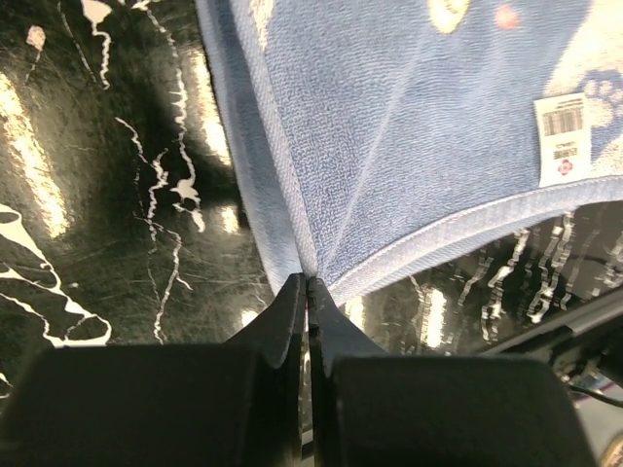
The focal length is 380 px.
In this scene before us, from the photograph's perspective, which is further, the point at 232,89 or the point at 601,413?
the point at 601,413

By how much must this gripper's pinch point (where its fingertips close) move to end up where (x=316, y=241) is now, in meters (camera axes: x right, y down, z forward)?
(0.004, -0.017, 0.006)

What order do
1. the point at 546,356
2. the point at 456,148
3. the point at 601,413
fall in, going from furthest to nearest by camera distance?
the point at 601,413 > the point at 546,356 > the point at 456,148

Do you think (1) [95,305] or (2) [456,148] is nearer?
(1) [95,305]

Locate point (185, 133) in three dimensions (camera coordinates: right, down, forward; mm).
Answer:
(-52, -42, 155)

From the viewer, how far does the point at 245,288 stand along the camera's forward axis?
202 mm

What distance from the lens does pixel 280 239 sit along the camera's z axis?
0.640 feet

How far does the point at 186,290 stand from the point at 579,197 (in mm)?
233

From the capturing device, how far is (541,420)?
0.099ft

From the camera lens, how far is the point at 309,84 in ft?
0.487

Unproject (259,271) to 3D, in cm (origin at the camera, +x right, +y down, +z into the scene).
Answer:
(-2.8, 1.8, 20.0)

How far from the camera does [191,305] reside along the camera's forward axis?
0.631ft

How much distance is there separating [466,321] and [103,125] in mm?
283

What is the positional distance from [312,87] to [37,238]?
125 millimetres

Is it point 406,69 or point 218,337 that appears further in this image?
point 218,337

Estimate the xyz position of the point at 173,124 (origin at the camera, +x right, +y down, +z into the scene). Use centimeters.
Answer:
(-5.6, -4.5, 15.2)

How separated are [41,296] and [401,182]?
166mm

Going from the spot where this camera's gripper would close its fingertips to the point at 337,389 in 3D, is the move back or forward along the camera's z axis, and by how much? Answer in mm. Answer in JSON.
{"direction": "back", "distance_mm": 117}

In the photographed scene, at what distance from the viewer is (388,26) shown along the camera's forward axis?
160mm

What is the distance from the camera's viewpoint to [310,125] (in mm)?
150

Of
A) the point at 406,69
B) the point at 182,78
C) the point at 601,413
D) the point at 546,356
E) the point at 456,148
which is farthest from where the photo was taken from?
the point at 601,413

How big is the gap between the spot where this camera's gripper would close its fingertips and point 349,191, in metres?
0.044

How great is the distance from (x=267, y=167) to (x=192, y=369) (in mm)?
147

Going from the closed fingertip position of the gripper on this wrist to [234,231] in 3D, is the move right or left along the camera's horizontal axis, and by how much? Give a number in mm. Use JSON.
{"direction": "left", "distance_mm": 36}

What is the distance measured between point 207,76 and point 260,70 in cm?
2.5

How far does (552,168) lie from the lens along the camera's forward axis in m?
0.219

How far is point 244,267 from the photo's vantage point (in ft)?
0.641
